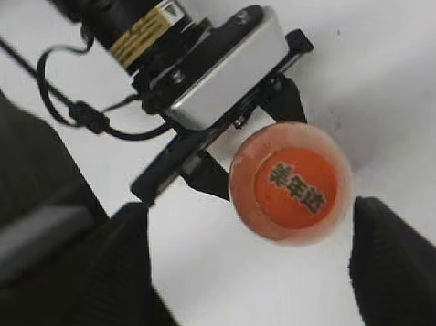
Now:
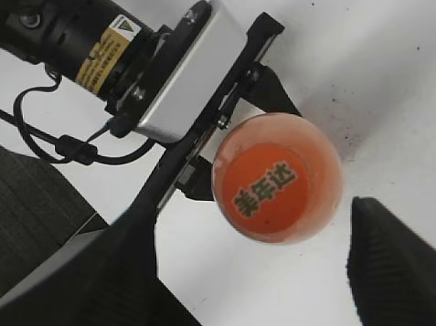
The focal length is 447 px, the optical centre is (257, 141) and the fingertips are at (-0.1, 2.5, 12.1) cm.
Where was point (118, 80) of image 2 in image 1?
[152, 59]
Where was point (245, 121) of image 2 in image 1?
[268, 125]
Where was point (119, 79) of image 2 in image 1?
[153, 59]
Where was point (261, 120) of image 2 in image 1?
[285, 127]
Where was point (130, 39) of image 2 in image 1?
[172, 23]
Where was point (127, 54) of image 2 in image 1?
[166, 36]
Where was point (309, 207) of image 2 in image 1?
[330, 212]
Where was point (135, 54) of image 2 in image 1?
[174, 38]
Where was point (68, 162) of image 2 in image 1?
[77, 127]
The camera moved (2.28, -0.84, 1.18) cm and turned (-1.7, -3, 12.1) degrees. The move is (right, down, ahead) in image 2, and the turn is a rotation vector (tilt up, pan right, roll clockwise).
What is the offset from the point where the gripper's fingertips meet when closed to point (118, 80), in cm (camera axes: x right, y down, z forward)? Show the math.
In image 1: (152, 59)
Lens distortion: small
With the camera's turn undone = (152, 59) rotated by (1.7, 3, -12.1) degrees = (160, 68)
Disparity in x = 160 - 118 = 42 px
Pixels from centre = 160 - 257 = -97 px
Depth = (focal length * move right - pixels from centre * move ahead) / disparity = (447 * 2.28 - (-97) * 1.18) / 42 = (1019.16 - (-114.46)) / 42 = 1133.62 / 42 = 27.0 cm
Right of the camera = (x - centre x) * depth / focal length = (118 - 257) * 27.0 / 447 = -8.4 cm
Down from the camera = (y - centre y) * depth / focal length = (80 - 141) * 27.0 / 447 = -3.7 cm
Offset = (right, down, depth) - fingertips = (-8.4, -3.7, 27.0) - (-0.1, 2.5, 12.1) = (-8.3, -6.2, 14.9) cm
Is that point where the fingertips would close? no
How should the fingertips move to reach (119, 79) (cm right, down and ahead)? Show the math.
In image 1: (153, 59)
Lens distortion: small
With the camera's turn undone = (153, 59) rotated by (1.7, 3, -12.1) degrees = (161, 67)
Disparity in x = 161 - 119 = 42 px
Pixels from centre = 161 - 257 = -96 px
Depth = (focal length * move right - pixels from centre * move ahead) / disparity = (447 * 2.28 - (-96) * 1.18) / 42 = (1019.16 - (-113.28)) / 42 = 1132.44 / 42 = 27.0 cm
Right of the camera = (x - centre x) * depth / focal length = (119 - 257) * 27.0 / 447 = -8.3 cm
Down from the camera = (y - centre y) * depth / focal length = (79 - 141) * 27.0 / 447 = -3.7 cm
Offset = (right, down, depth) - fingertips = (-8.3, -3.7, 27.0) - (-0.1, 2.5, 12.1) = (-8.2, -6.2, 14.9) cm
Is that point where the fingertips would close? no
